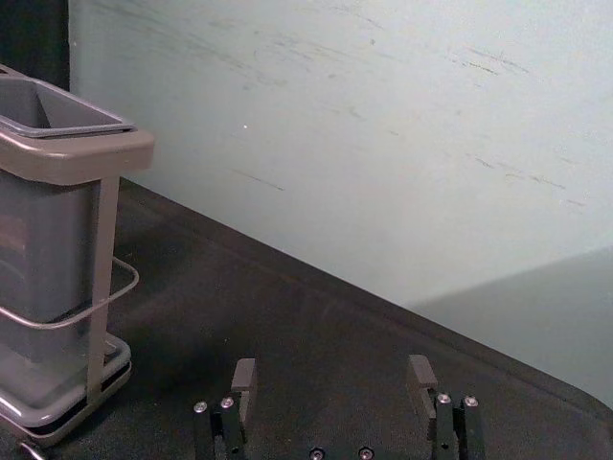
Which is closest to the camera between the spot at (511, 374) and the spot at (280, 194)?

the spot at (511, 374)

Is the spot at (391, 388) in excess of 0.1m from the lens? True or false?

true

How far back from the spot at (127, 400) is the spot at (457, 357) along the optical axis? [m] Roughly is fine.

0.14m

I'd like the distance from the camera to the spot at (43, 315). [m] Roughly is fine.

0.17m

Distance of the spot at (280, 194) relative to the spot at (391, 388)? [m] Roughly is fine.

0.50m

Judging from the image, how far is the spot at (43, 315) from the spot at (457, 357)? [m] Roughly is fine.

0.34m

